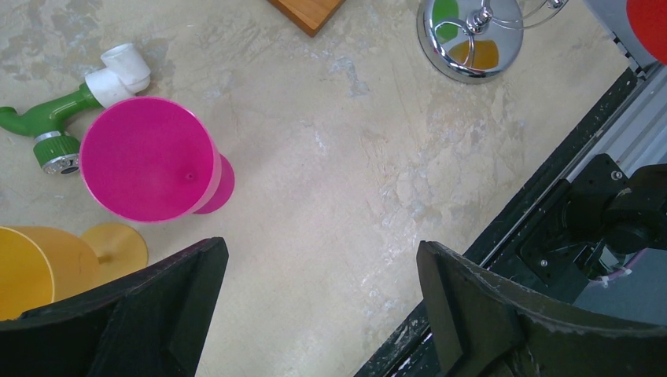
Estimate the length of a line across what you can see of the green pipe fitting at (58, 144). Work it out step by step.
Real span ≈ 7.3 cm
Edges: (46, 102), (67, 174)
Apparent span = √((67 − 46)² + (174 − 102)²) = 75 px
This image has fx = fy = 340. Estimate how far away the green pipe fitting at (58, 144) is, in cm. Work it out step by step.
Distance from the camera = focal length × real span / apparent span = 340 × 7.3 / 75 = 33.1 cm
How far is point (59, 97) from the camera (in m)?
0.339
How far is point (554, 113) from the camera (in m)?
0.475
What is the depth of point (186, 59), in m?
0.385
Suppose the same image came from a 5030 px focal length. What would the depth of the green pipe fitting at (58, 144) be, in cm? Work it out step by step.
Distance from the camera = focal length × real span / apparent span = 5030 × 7.3 / 75 = 489.6 cm
